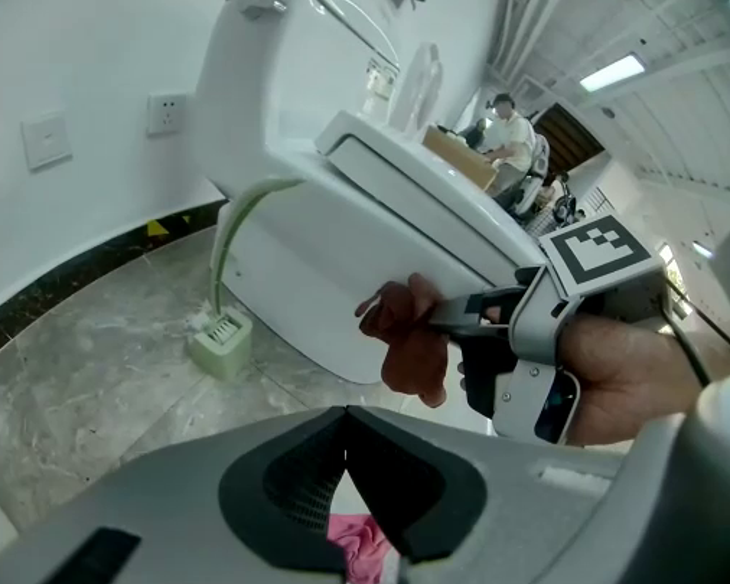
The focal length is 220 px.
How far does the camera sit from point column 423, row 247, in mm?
About 216 millimetres.
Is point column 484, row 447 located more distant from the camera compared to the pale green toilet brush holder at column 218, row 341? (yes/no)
No.
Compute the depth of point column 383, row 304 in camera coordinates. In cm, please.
Somewhere near 24.0 centimetres.
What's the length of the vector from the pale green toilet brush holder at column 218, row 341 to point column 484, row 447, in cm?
Close to 39.2 centimetres.
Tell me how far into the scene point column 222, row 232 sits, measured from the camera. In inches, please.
I'd estimate 8.3 inches.
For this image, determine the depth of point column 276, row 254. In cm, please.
Depth: 40.2 centimetres.
